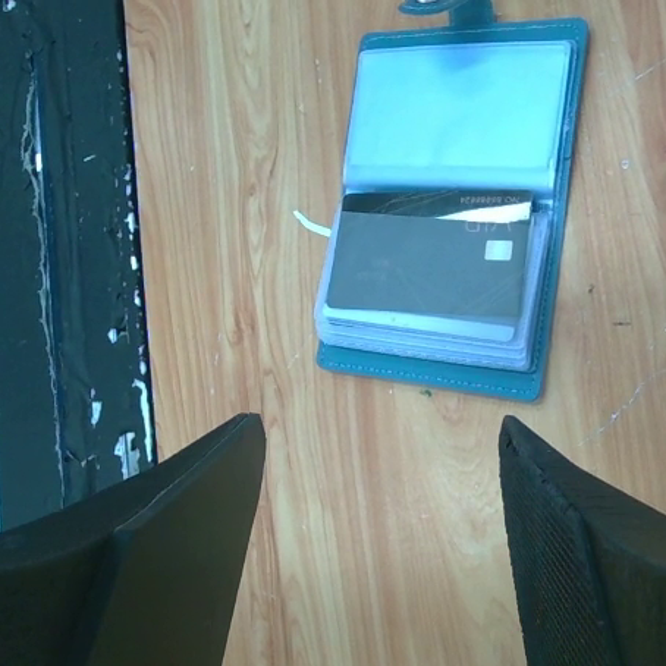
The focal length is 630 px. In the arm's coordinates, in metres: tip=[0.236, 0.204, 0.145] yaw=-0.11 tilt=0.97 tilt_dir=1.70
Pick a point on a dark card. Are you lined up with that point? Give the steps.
Dark card: at (443, 264)
Going straight down, the gripper lands at: (487, 412)
Error right in the picture ~ -0.015 m
Error up in the picture ~ 0.062 m
Picture right, in the arm's axes = (cos(yaw), sin(yaw)) = (cos(-0.11), sin(-0.11)) = (0.994, -0.110)
Picture up, in the arm's axes = (-sin(yaw), cos(yaw)) = (0.110, 0.994)
Move = error right * picture right + error up * picture up = -0.015 * (0.994, -0.110) + 0.062 * (0.110, 0.994) = (-0.008, 0.063) m
New position = tip + move = (0.236, 0.204) + (-0.008, 0.063) = (0.228, 0.267) m
Length of the move = sqrt((-0.008)**2 + 0.063**2) = 0.064 m
Lined up (within 0.02 m)? 0.064 >= 0.02, so no
